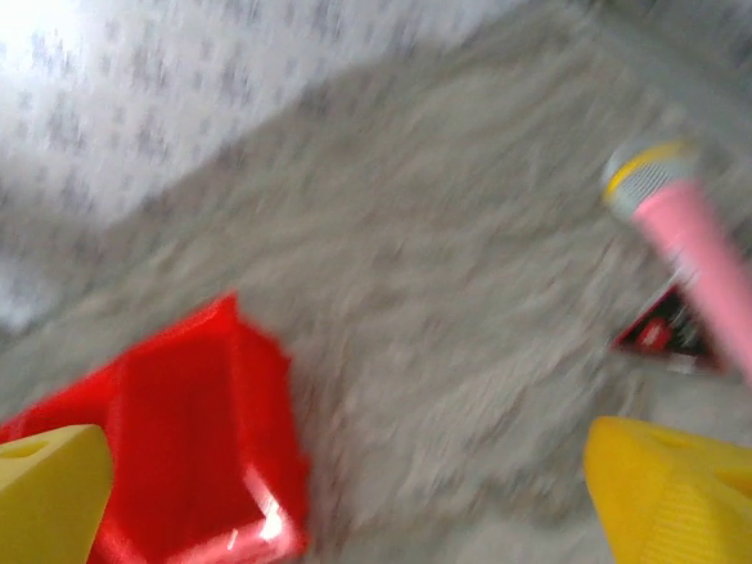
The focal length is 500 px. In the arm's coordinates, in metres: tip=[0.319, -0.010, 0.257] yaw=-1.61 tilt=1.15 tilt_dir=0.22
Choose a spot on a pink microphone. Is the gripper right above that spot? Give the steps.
Pink microphone: at (688, 243)
Where the gripper would land: (577, 558)
Gap right in the image ≈ 0.107 m
Gap up in the image ≈ 0.148 m
Image right, in the arm's axes = (cos(yaw), sin(yaw)) = (cos(-1.61), sin(-1.61)) = (-0.039, -0.999)
Image up, in the arm's axes = (-sin(yaw), cos(yaw)) = (0.999, -0.039)
Move = gap right × image right + gap up × image up = 0.107 × (-0.039, -0.999) + 0.148 × (0.999, -0.039) = (0.144, -0.113) m
Target = tip + move = (0.319, -0.010) + (0.144, -0.113) = (0.463, -0.123) m
Length of the move = √(0.144² + (-0.113)²) = 0.183 m
Lined up (within 0.02 m)? 0.183 ≥ 0.02, so no
